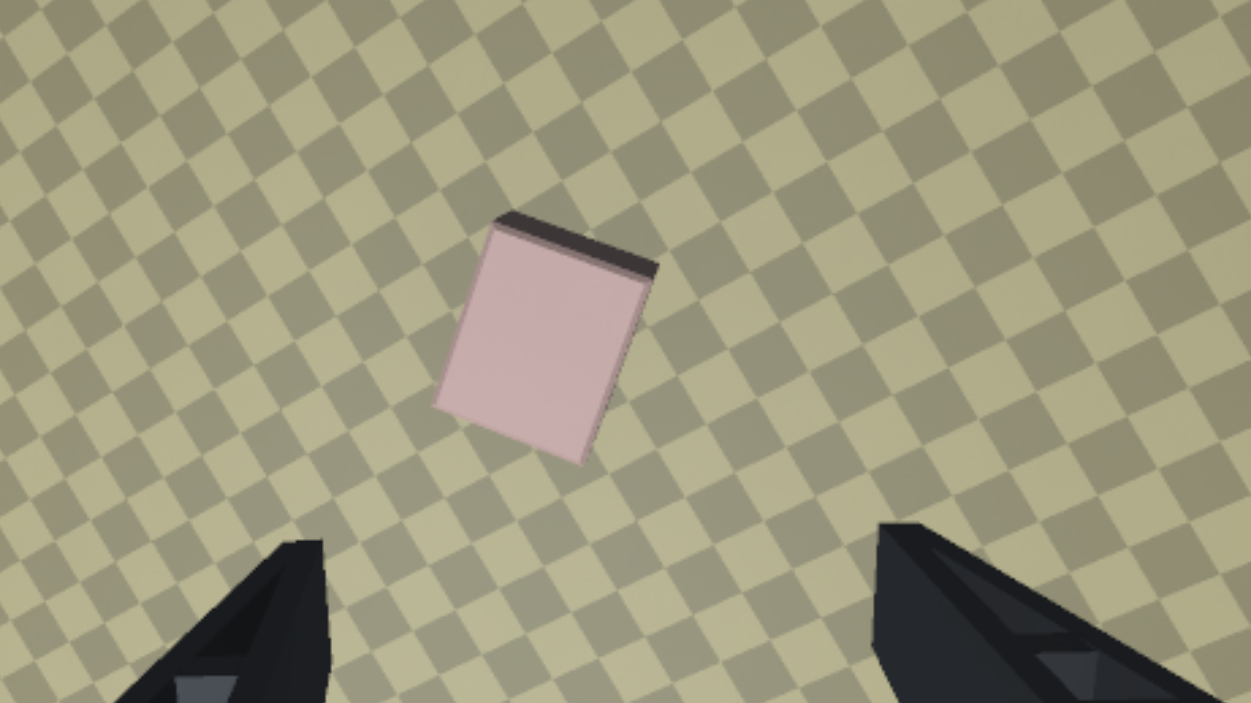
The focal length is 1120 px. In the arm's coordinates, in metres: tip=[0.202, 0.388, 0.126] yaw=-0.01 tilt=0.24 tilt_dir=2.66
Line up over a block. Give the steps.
Block: pixel (544, 335)
Spot straight below the gripper: (669, 334)
Error right in the picture ≈ -0.023 m
Error up in the picture ≈ 0.005 m
Picture right, in the arm's axes = (cos(yaw), sin(yaw)) = (cos(-0.01), sin(-0.01)) = (1.000, -0.010)
Picture up, in the arm's axes = (-sin(yaw), cos(yaw)) = (0.010, 1.000)
Move = error right × picture right + error up × picture up = -0.023 × (1.000, -0.010) + 0.005 × (0.010, 1.000) = (-0.023, 0.005) m
Goal = tip + move = (0.202, 0.388) + (-0.023, 0.005) = (0.179, 0.393) m
Distance to move = √((-0.023)² + 0.005²) = 0.024 m
Lined up before the move (within 0.02 m)? 0.024 ≥ 0.02, so no
